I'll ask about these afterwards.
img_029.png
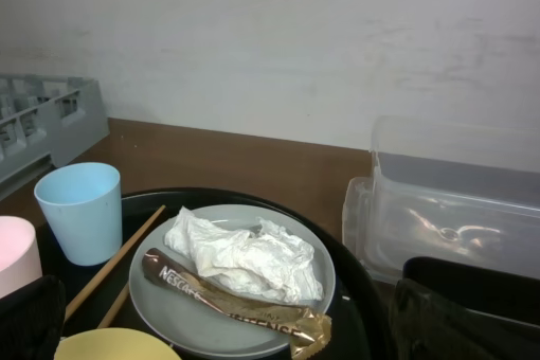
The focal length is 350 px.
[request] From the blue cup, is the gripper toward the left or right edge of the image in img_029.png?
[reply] right
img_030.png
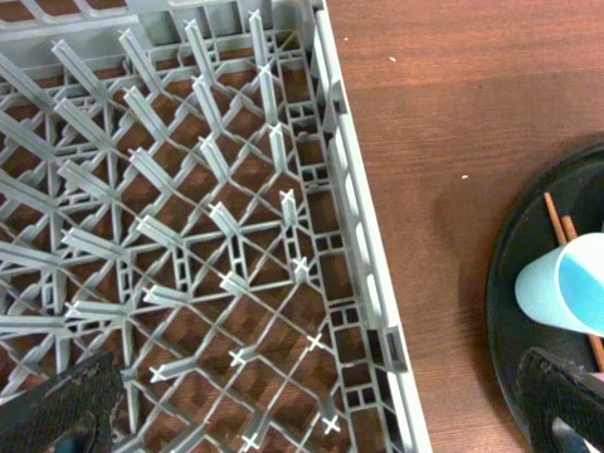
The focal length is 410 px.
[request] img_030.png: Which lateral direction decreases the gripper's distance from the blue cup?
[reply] right
